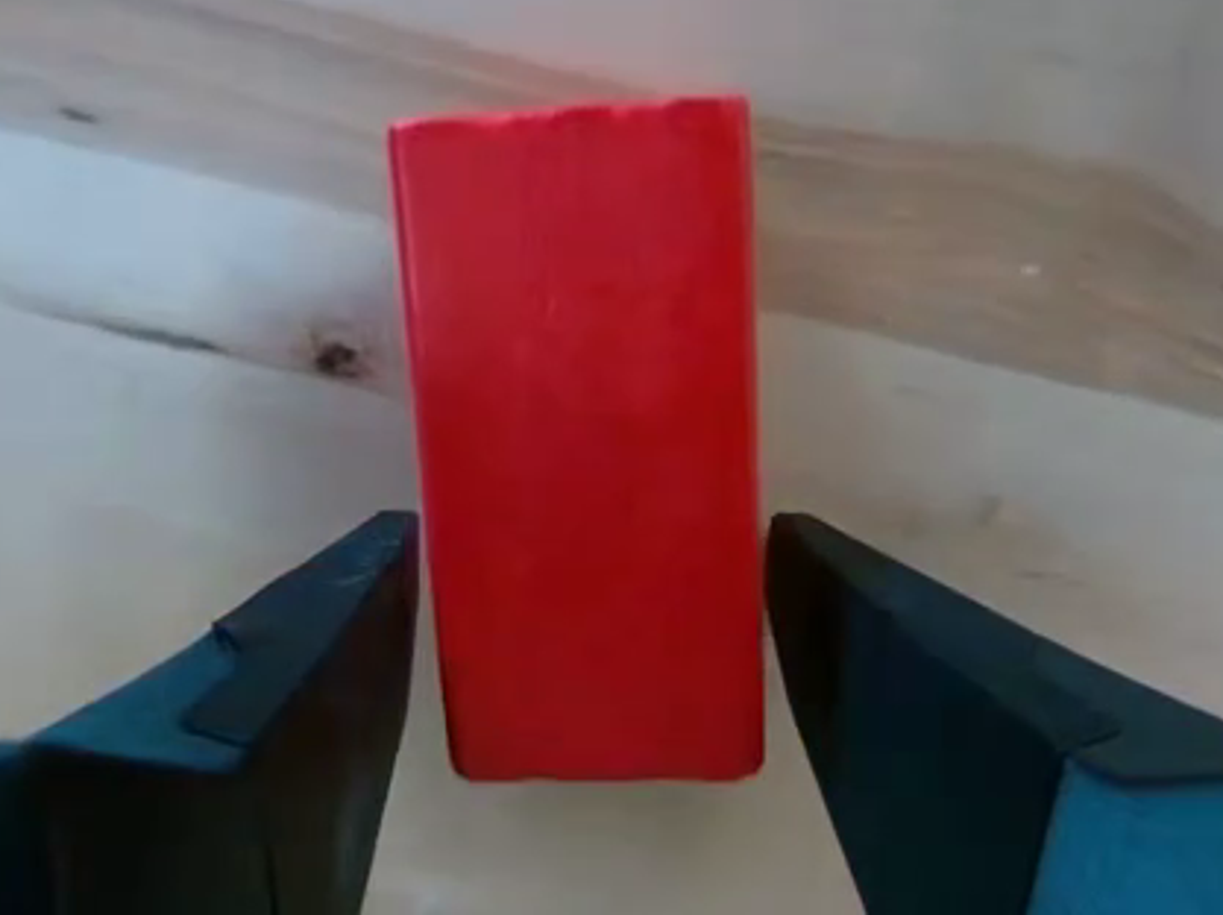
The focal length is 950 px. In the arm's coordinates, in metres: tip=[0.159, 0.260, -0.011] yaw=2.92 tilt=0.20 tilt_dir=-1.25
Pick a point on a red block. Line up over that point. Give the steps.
Red block: pixel (582, 432)
Spot straight below the gripper: (610, 561)
Offset right in the image ≈ -0.002 m
Offset up in the image ≈ 0.021 m
Image right, in the arm's axes = (cos(yaw), sin(yaw)) = (cos(2.92), sin(2.92)) = (-0.976, 0.220)
Image up, in the arm's axes = (-sin(yaw), cos(yaw)) = (-0.220, -0.976)
Move = offset right · image right + offset up · image up = -0.002 · (-0.976, 0.220) + 0.021 · (-0.220, -0.976) = (-0.003, -0.021) m
New position = tip + move = (0.159, 0.260) + (-0.003, -0.021) = (0.156, 0.239) m
Distance to move = √((-0.003)² + (-0.021)²) = 0.021 m
Lined up to begin with (within 0.02 m)? 0.021 ≥ 0.02, so no
